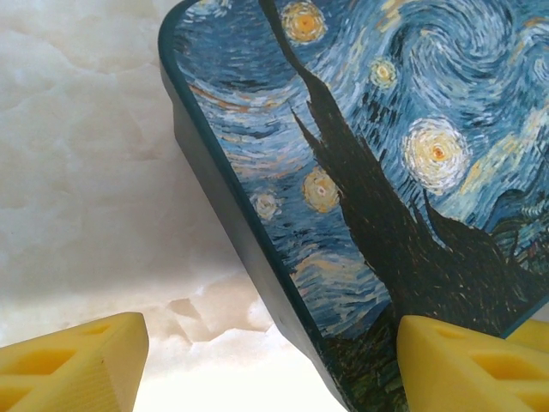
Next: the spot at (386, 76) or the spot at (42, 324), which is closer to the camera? The spot at (386, 76)
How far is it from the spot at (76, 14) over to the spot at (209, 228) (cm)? 11.2 centimeters
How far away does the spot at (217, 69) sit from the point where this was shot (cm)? 8.5 centimeters
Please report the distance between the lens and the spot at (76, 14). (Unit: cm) 14.8 centimeters
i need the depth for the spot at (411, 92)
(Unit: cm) 9.9 centimeters
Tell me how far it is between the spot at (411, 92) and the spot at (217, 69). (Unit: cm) 5.7 centimeters
